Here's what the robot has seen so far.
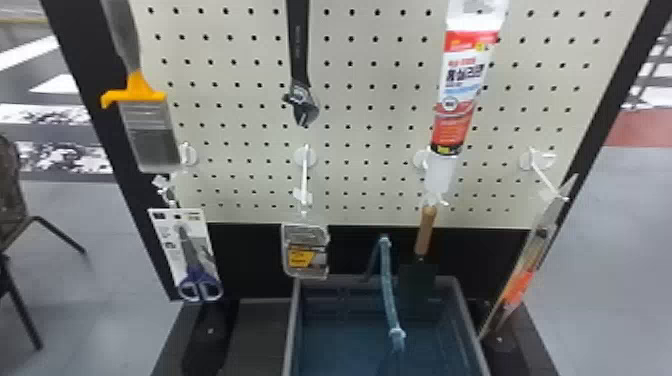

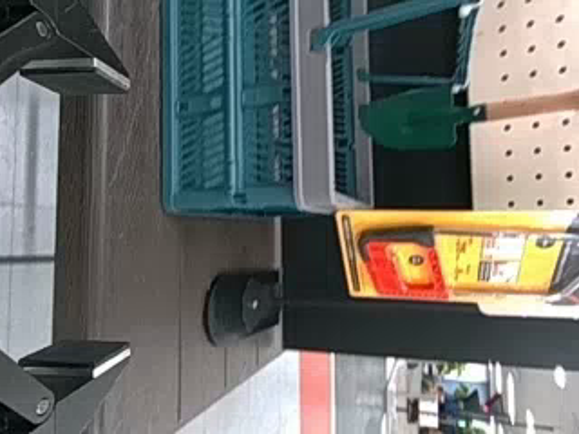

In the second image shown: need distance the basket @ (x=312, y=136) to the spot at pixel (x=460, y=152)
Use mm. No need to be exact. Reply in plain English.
~258 mm
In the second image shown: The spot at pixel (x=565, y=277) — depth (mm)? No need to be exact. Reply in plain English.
The camera is 345 mm from the spot at pixel (x=565, y=277).
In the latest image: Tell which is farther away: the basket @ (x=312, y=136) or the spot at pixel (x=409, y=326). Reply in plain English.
Farther: the spot at pixel (x=409, y=326)
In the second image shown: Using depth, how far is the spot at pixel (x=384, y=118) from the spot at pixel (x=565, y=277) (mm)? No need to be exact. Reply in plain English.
Best guess: 240 mm.
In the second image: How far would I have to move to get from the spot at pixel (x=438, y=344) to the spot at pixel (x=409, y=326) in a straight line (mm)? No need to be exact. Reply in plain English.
Close to 42 mm.
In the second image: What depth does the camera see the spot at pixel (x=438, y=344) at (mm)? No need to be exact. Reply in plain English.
Around 496 mm.
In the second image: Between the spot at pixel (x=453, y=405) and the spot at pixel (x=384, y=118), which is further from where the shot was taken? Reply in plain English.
It's the spot at pixel (x=453, y=405).
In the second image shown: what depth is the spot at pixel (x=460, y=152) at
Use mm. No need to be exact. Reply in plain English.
Approximately 469 mm.
